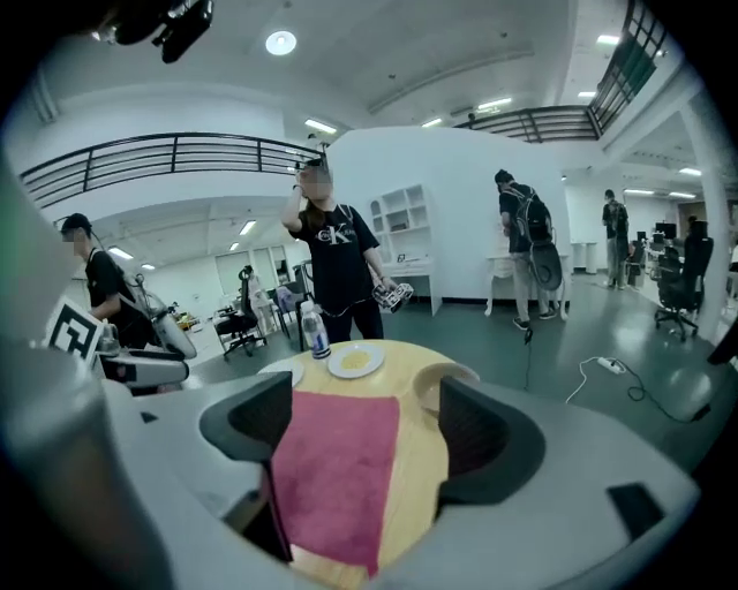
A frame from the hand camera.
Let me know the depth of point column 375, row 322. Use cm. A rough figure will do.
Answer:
113 centimetres
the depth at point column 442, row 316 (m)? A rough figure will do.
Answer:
2.30 metres
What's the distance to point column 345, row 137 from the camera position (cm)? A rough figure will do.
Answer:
283 centimetres
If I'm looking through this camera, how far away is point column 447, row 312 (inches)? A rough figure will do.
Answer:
94 inches
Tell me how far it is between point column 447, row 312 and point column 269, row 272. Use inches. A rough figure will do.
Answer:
199 inches
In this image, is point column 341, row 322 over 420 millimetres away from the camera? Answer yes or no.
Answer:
yes
